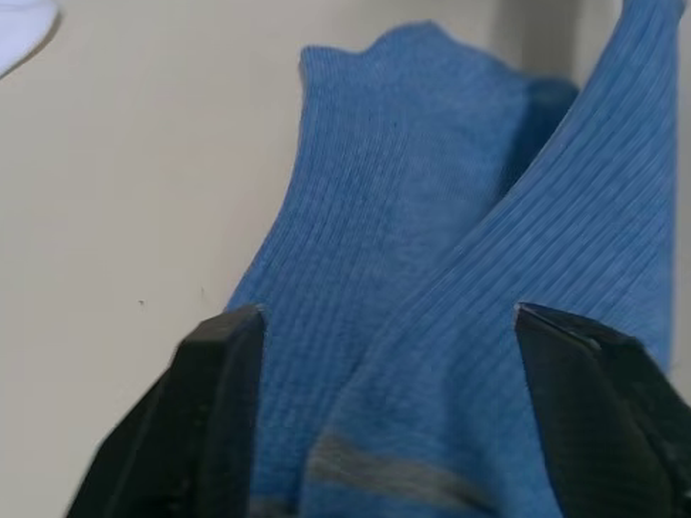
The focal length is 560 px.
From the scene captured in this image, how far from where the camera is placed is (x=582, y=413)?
0.243ft

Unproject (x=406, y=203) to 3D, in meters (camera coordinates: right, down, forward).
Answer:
(0.018, -0.016, 0.169)

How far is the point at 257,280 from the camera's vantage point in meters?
0.154

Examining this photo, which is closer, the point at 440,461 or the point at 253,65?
the point at 440,461

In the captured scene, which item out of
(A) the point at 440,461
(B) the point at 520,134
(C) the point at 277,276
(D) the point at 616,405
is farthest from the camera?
(B) the point at 520,134

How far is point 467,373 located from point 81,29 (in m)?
0.215

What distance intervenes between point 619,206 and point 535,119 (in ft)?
0.212

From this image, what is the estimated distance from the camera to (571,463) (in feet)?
0.254

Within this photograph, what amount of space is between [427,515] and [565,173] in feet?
0.288

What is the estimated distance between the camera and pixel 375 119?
19.3 centimetres

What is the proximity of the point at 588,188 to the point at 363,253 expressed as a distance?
0.060 m

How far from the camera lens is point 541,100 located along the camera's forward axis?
204 mm

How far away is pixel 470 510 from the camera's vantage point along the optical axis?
113 mm

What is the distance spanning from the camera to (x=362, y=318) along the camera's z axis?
14.8 cm

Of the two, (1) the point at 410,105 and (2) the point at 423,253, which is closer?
(2) the point at 423,253

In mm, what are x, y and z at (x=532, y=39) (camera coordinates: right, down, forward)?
(75, -88, 229)

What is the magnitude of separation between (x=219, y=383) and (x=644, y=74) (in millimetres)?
128

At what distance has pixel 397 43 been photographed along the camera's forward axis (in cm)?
22.0

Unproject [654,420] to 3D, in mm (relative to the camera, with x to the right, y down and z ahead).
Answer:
(35, 18, 63)

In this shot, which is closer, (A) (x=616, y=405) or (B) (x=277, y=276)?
(A) (x=616, y=405)

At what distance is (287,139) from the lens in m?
0.196

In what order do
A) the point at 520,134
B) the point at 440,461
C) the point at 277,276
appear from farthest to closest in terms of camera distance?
the point at 520,134 → the point at 277,276 → the point at 440,461

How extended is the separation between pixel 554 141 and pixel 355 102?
0.257 ft
